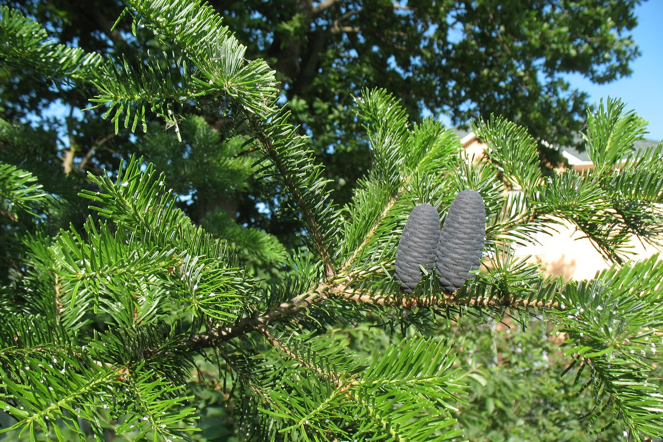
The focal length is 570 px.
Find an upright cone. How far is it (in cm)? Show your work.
Position in the image: (461, 240)
Endpoints: (449, 292), (472, 191)
Apparent span = √((472 - 449)² + (292 - 191)²) = 104 px
Actual span ≈ 9.0 cm
Distance from the camera = focal length × actual span / apparent span = 570 × 9.0 / 104 = 49.3 cm
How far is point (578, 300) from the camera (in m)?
0.457
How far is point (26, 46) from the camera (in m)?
0.653
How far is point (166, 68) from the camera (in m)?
0.485
